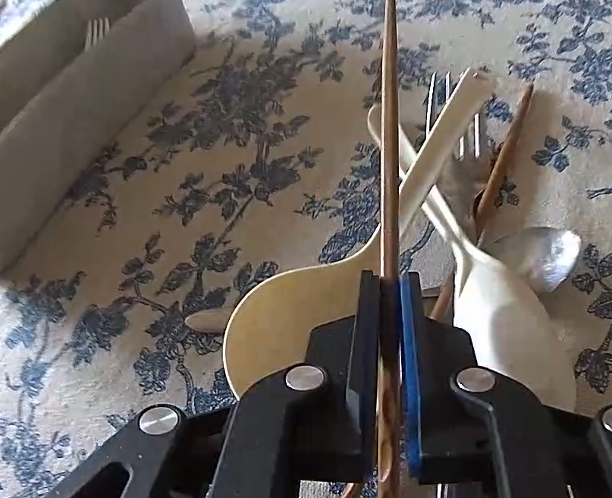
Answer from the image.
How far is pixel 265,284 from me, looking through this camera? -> Somewhere near 15.3 cm.
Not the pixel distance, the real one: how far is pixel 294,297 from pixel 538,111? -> Estimated: 14.3 cm.
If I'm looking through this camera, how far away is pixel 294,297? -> Close to 15.1 cm.
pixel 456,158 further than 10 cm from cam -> Yep
